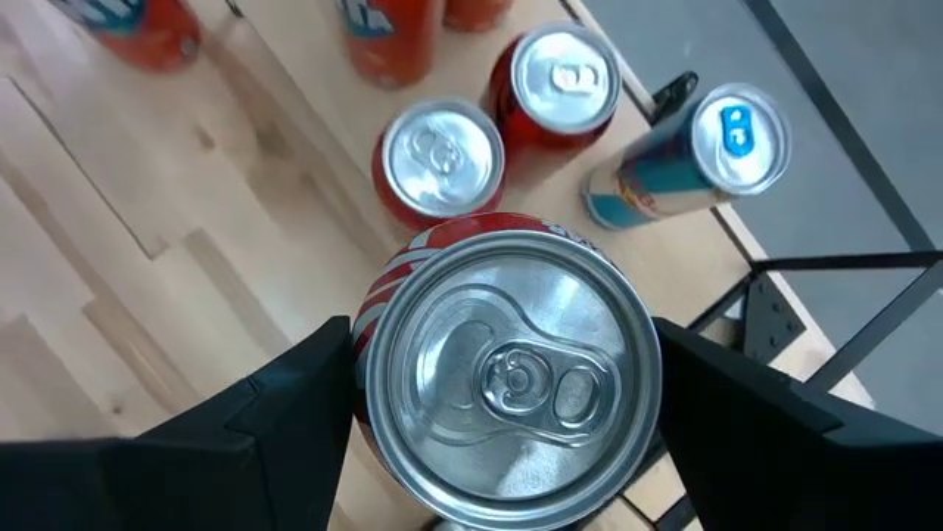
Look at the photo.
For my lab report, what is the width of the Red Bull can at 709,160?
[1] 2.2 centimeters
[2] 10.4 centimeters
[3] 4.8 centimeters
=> [3]
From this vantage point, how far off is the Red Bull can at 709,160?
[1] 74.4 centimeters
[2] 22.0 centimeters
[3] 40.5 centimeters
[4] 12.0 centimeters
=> [2]
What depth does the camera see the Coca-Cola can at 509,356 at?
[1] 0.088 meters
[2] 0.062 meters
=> [1]
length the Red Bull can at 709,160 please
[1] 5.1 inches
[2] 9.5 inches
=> [1]
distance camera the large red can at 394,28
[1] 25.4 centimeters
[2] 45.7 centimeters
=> [1]
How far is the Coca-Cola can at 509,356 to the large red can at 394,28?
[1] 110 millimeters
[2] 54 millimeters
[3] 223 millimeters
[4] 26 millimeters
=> [3]
